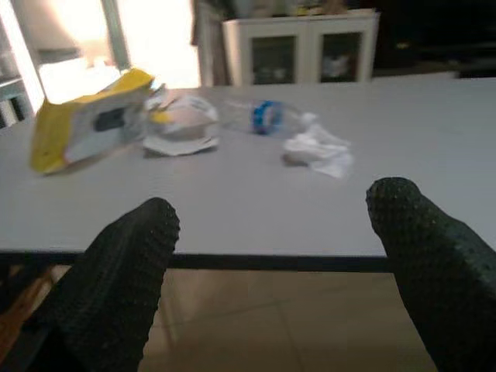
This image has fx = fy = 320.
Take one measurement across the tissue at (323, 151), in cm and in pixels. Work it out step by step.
Actual size: about 7.6 cm
Endpoints: (295, 134), (350, 168)
Apparent size = sqrt((350 - 295)^2 + (168 - 134)^2) = 65 px
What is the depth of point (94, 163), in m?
0.382
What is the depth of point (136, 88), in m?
0.415
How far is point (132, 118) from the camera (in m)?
0.453
